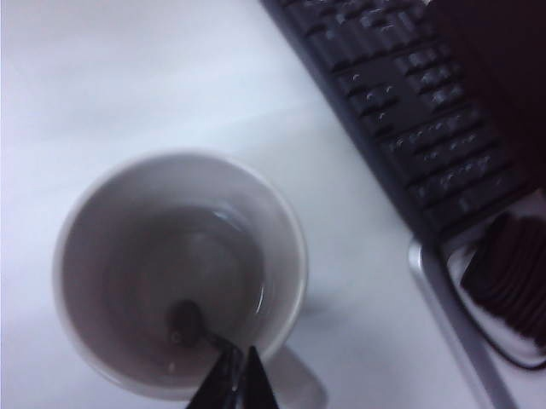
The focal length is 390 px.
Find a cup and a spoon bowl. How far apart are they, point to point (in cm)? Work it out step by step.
Cup: at (85, 212), depth ≈ 13.9 cm
Spoon bowl: at (183, 319), depth ≈ 20.3 cm
Difference in the image plane ≈ 6.0 cm
Depth difference = 20.3 − 13.9 = 6.4 cm
Distance = √(difference in the image plane² + depth difference²) = √(6.0² + 6.4²) = 8.8 cm
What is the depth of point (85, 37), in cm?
30.2
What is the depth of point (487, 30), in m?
0.22
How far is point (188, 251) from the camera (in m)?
0.21
